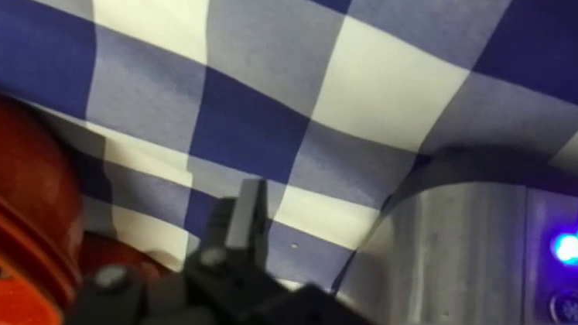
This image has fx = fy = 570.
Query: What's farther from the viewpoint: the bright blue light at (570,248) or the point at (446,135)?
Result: That would be the point at (446,135).
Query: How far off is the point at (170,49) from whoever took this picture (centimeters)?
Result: 19.0 cm, roughly.
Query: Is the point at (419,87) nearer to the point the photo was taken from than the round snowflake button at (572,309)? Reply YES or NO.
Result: NO
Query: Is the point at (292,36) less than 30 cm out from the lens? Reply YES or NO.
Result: YES
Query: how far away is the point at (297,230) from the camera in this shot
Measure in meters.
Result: Approximately 0.259 m.
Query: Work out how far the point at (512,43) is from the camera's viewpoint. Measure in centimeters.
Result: 15.2 cm or so.
